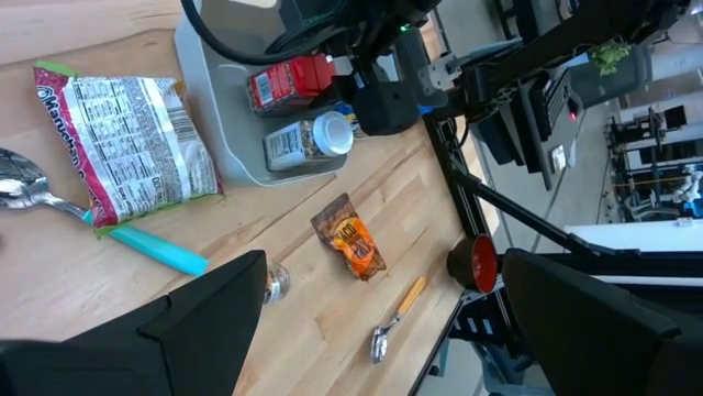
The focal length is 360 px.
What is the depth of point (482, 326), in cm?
86.5
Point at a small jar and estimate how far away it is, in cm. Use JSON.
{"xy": [313, 141], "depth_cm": 35.7}
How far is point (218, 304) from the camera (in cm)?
7.6
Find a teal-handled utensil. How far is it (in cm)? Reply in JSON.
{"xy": [25, 193], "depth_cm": 25.2}
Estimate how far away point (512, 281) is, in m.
0.102
